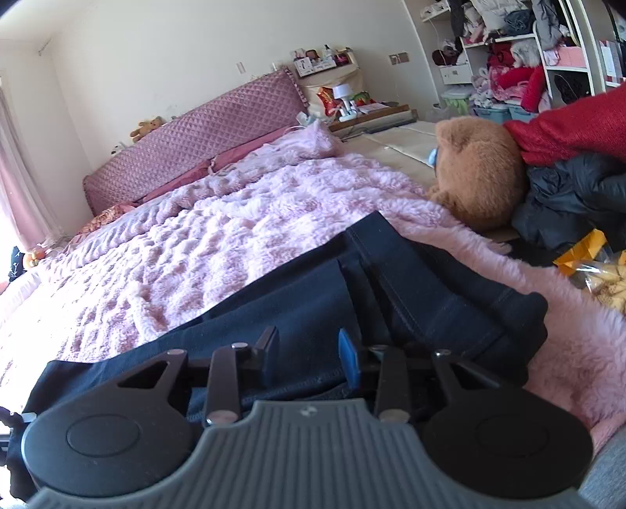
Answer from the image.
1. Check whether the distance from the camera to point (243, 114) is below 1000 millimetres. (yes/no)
No
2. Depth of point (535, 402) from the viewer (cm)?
The range from the camera to point (535, 402) is 5.0 centimetres.
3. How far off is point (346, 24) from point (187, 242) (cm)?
distance from point (187, 242) to point (346, 24) is roughly 223.3 centimetres
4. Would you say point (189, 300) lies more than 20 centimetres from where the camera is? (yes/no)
Yes
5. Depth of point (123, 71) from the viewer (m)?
Point (123, 71) has a depth from the camera of 1.703 metres.
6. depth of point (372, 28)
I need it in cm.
Point (372, 28) is at a depth of 173.9 centimetres.
